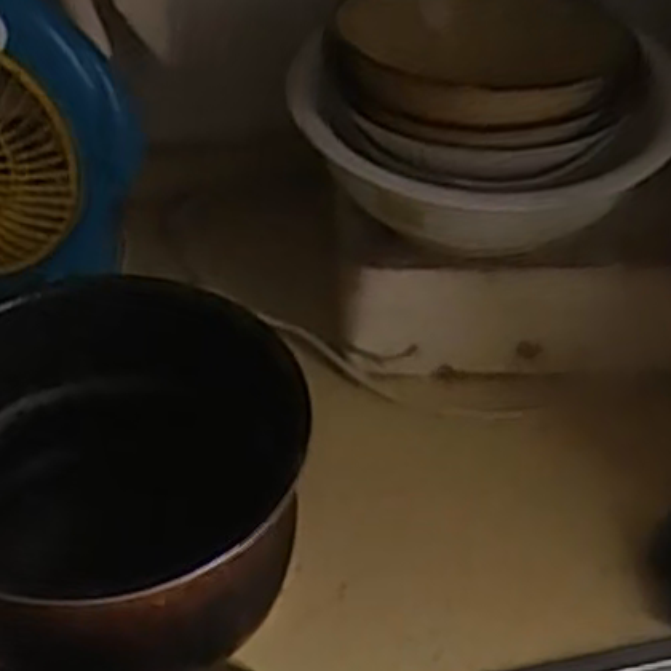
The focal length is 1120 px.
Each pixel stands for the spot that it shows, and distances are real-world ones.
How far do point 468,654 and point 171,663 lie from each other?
0.175 meters

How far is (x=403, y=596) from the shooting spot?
2.185 ft

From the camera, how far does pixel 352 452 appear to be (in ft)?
2.448

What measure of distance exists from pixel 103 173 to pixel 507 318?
289 mm

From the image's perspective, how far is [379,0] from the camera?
0.748m

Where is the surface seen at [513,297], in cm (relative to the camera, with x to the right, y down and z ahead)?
(11.7, -2.3, 75.4)

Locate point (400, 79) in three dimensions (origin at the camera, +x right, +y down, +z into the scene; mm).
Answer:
(36, -144, 666)

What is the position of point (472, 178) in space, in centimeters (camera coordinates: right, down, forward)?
(8.2, -9.2, 69.4)

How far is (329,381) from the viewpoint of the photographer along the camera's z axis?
0.778 metres

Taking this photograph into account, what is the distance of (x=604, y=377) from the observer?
795 mm

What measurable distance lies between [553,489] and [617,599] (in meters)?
0.094

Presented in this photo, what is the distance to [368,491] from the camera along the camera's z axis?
730mm

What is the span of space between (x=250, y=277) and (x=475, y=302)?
0.885 feet

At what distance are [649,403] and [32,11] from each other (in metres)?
0.472

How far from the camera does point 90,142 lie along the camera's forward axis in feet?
2.465

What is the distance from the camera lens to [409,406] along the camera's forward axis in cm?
78.3

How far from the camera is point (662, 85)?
69.5cm
